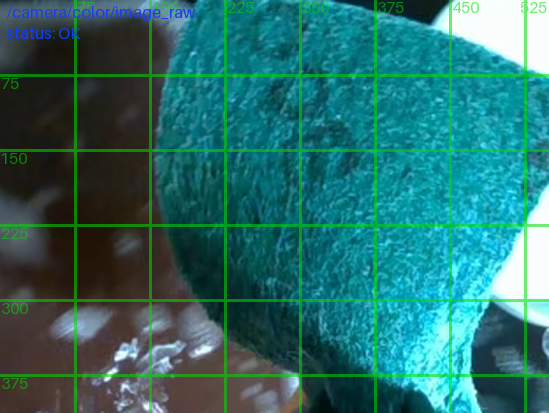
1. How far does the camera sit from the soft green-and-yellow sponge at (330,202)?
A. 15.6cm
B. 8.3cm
B.
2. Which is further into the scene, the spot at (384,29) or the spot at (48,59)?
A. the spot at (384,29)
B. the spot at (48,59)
B.
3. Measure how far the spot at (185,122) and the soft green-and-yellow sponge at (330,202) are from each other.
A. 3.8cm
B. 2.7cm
B.
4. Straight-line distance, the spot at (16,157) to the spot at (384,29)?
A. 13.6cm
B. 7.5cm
A.
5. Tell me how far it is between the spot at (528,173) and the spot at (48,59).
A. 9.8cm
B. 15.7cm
B.
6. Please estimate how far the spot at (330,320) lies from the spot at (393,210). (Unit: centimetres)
1.8cm
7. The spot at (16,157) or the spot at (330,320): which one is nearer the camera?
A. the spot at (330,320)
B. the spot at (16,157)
A.
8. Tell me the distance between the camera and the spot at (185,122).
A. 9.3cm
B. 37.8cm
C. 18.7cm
A.
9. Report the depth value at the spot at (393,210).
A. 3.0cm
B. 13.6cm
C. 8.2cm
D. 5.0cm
C.
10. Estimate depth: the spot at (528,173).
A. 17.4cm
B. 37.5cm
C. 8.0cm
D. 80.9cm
C.
